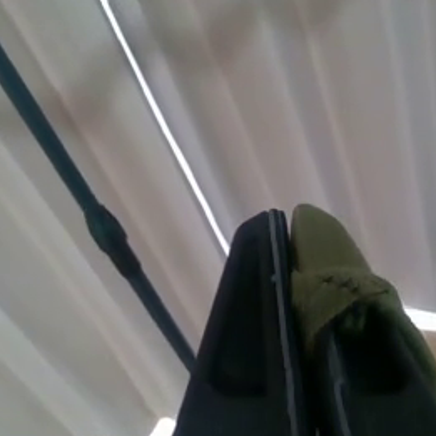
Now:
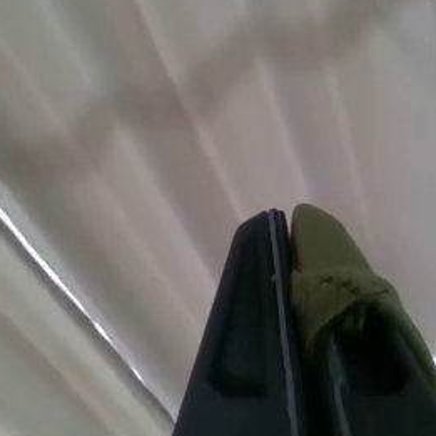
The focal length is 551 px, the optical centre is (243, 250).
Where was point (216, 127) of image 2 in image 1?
[327, 31]
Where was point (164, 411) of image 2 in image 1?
hidden
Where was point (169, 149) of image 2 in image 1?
[289, 47]
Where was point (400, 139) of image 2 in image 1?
out of view
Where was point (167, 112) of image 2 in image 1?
[290, 14]
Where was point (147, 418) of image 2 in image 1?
hidden
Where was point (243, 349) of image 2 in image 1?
on the gripper
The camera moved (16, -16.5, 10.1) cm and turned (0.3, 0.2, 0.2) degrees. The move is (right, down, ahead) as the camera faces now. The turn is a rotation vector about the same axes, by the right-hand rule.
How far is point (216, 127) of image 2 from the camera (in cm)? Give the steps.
In image 1: (327, 31)
Lens distortion: small
With the camera's turn undone = (327, 31) rotated by (-0.3, -0.2, -0.2) degrees = (324, 34)
Shift in x = 324 - 216 = 108 px
Pixels from centre = 324 - 243 = 81 px
Depth = (focal length * move right - pixels from centre * move ahead) / shift = (551 * 16 - 81 * 10.1) / 108 = (8816 - 818.1) / 108 = 7997.9 / 108 = 74.1 cm
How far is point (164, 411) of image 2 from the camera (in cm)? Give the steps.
In image 1: hidden, so can't triangulate
Estimated depth ~ 99.2 cm
